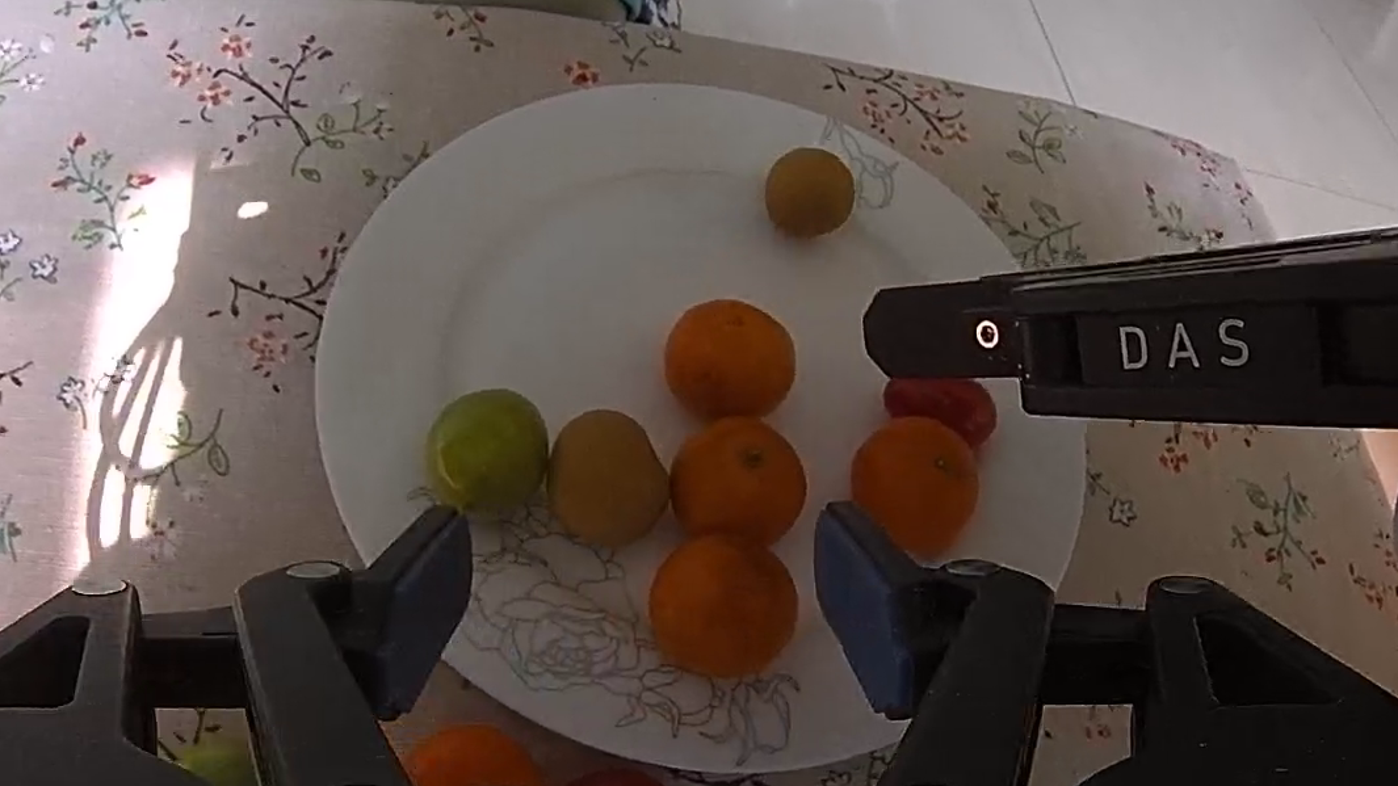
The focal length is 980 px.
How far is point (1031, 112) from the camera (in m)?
0.359
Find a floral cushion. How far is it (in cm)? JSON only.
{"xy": [30, 225], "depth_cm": 25.4}
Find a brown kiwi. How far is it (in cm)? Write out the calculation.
Pixel: (604, 476)
Endpoints: (570, 420), (635, 541)
Apparent span = √((635 - 570)² + (541 - 420)²) = 137 px
Physical span ≈ 3.1 cm
Distance from the camera = focal length × physical span / apparent span = 980 × 3.1 / 137 = 22.2 cm
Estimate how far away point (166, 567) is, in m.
0.207
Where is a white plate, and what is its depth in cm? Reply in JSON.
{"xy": [542, 225], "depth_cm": 27.7}
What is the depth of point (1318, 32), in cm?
125.9
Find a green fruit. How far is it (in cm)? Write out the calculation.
Pixel: (486, 450)
Endpoints: (487, 390), (487, 517)
Apparent span = 517 - 390 = 127 px
Physical span ≈ 2.8 cm
Distance from the camera = focal length × physical span / apparent span = 980 × 2.8 / 127 = 21.6 cm
